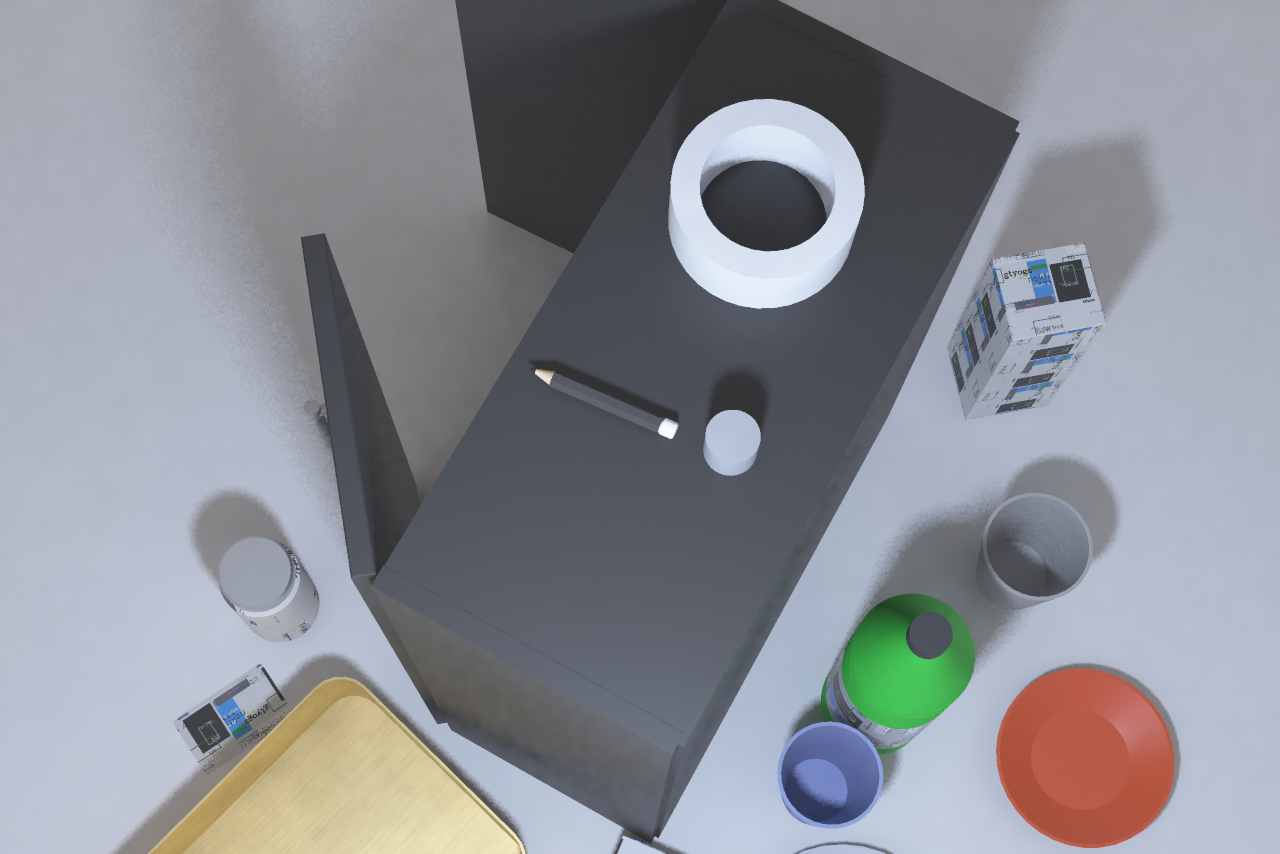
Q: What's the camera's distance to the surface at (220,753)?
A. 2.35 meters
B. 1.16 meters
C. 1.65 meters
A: C.
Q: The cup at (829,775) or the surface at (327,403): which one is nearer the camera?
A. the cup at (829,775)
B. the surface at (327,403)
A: B.
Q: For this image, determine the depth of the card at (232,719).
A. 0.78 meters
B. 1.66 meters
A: B.
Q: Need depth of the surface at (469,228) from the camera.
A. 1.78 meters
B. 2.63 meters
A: A.
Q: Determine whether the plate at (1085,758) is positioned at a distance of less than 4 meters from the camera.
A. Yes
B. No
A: A.
